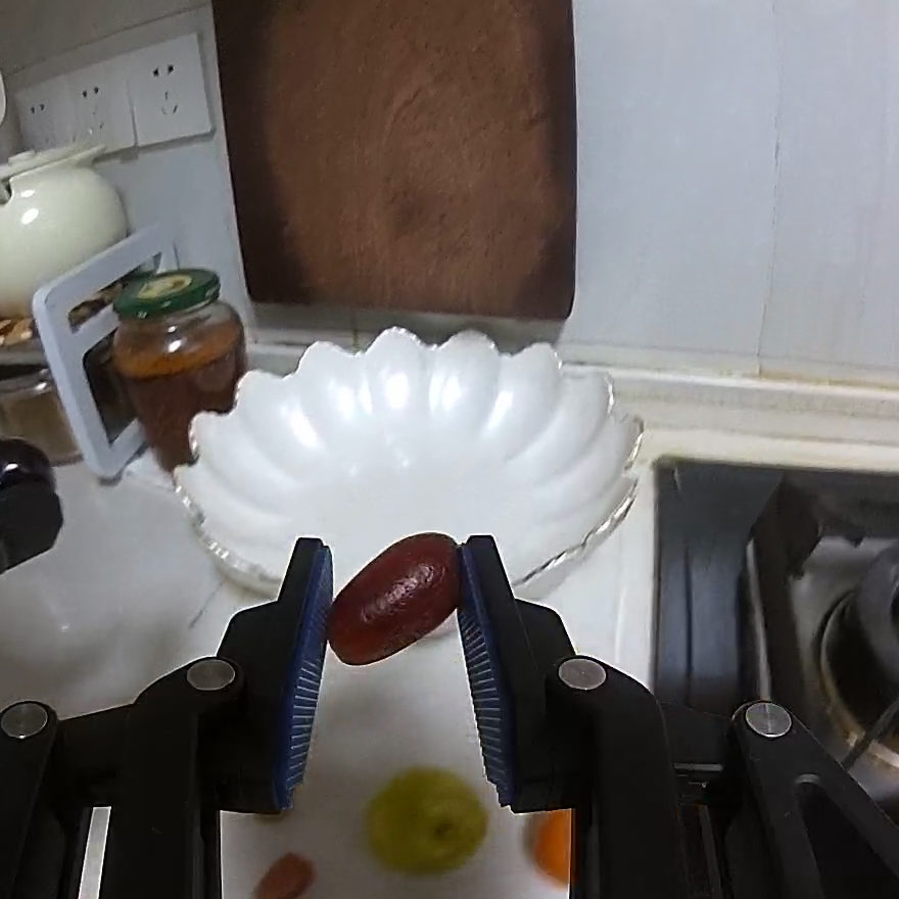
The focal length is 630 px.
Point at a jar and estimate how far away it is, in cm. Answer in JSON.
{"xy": [177, 343], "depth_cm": 42.2}
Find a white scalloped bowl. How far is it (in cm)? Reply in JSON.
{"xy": [364, 450], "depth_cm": 46.8}
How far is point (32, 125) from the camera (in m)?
0.54
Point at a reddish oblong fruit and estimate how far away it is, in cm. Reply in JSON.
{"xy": [404, 593], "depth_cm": 11.1}
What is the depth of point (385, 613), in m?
0.11
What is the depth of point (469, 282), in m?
0.45
